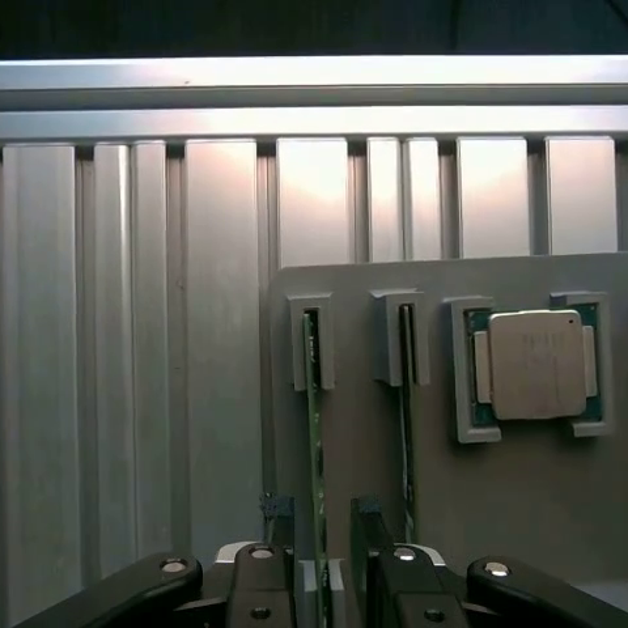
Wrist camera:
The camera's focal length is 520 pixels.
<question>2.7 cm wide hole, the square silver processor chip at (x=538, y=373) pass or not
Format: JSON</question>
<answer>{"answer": false}</answer>
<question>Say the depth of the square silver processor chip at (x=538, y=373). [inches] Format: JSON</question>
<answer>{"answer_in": 8.0}</answer>
